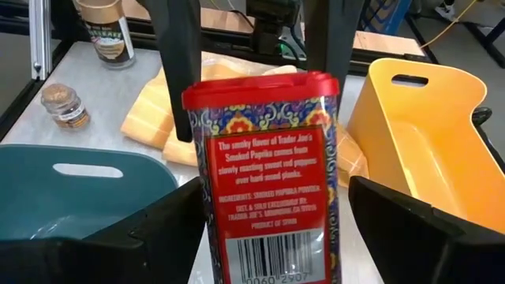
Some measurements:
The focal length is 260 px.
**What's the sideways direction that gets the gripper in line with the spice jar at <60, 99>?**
left

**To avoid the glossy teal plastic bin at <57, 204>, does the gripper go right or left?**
right

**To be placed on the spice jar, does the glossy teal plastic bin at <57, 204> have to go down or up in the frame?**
up

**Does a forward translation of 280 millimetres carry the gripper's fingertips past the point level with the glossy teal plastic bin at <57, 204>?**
Yes.

